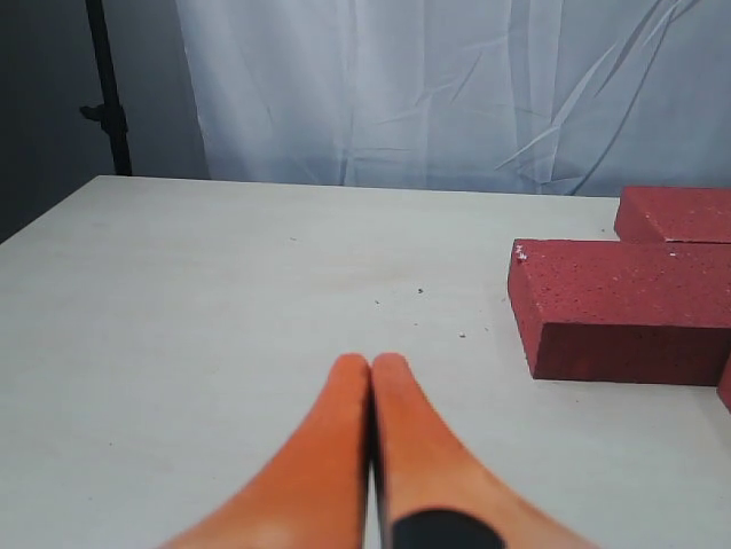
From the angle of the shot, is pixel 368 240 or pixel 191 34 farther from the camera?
pixel 191 34

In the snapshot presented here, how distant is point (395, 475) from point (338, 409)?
0.066 feet

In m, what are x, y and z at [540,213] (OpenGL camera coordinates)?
(0.196, 0.068, -0.631)

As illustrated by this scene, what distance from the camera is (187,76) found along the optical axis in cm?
71.6

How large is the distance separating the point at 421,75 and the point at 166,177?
38.4 cm

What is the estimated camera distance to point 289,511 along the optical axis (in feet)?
0.218

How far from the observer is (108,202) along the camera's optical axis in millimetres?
654

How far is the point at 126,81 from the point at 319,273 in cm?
42.7

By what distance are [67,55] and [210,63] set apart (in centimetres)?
21.4

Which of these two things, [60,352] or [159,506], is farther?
[60,352]

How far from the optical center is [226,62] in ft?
2.231

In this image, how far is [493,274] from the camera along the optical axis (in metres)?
0.518

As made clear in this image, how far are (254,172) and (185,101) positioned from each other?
0.128m

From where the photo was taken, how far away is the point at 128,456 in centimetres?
34.4

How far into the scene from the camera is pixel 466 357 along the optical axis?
42.1 centimetres

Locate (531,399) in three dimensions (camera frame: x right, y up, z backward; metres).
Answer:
(0.111, -0.083, -0.385)

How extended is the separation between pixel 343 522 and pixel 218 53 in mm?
702

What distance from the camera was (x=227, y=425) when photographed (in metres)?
0.364

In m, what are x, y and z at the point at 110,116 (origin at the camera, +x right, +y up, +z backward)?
(-0.332, 0.206, -0.731)

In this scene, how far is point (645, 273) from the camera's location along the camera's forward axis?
1.398ft

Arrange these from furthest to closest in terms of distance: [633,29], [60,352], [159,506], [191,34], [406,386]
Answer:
1. [191,34]
2. [633,29]
3. [60,352]
4. [159,506]
5. [406,386]

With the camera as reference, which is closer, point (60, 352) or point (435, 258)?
point (60, 352)

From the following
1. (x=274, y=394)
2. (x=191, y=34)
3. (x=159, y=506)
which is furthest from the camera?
(x=191, y=34)
